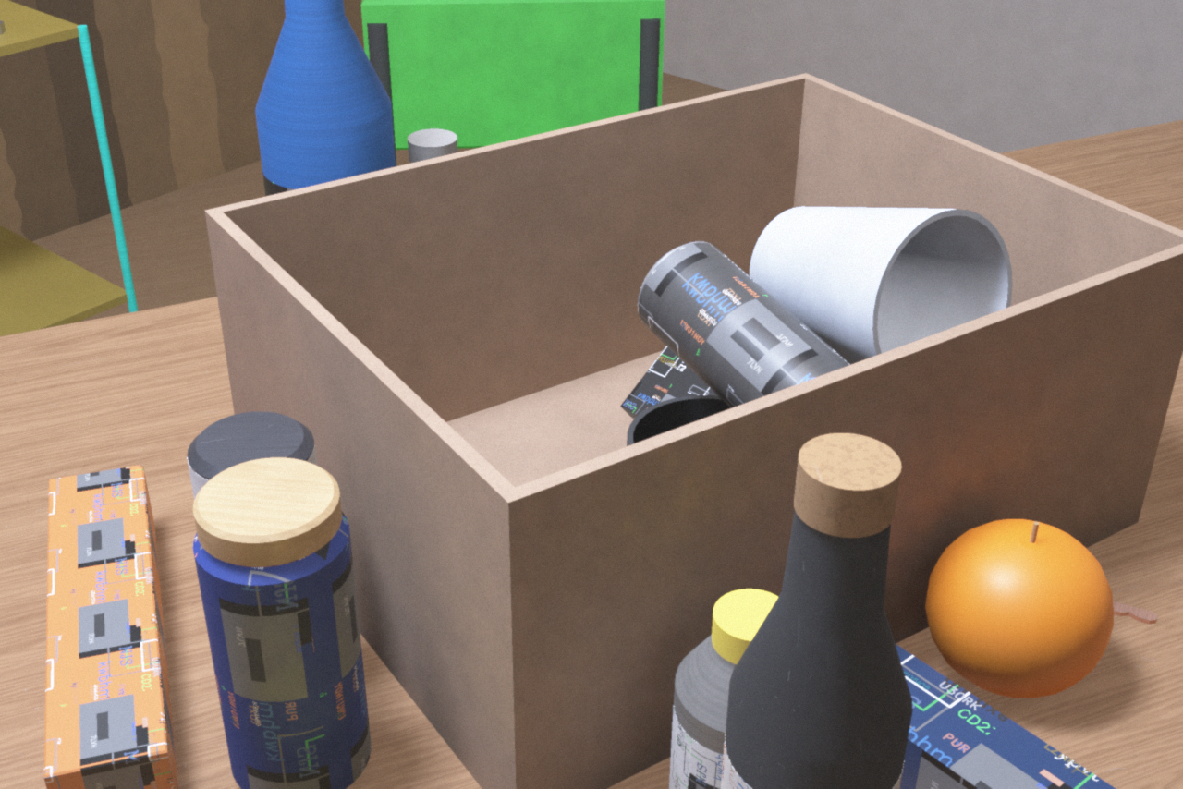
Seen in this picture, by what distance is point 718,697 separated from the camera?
1.739 feet

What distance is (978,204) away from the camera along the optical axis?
2.632 feet

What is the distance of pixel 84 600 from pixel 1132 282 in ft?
1.681

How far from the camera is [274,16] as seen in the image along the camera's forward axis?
3.542 meters

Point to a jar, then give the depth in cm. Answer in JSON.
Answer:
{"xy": [283, 625], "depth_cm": 54.2}

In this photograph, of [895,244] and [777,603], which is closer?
[777,603]

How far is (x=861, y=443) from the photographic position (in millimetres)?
424

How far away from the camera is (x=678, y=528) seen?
0.559 meters

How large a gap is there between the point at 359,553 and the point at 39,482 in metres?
0.252

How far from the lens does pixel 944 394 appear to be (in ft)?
2.036

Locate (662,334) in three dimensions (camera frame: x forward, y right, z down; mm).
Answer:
(695, 35, -29)

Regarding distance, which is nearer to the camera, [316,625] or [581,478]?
[581,478]

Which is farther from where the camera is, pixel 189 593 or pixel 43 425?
pixel 43 425

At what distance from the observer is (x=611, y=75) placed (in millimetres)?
2012

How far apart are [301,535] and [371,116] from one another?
32.4 cm

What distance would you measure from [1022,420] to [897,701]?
0.259 meters

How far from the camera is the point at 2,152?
3.106 meters

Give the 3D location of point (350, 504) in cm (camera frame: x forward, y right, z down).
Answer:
(65.0, -11.1, 5.1)

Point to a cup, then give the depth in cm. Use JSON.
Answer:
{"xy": [855, 263], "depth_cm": 65.6}
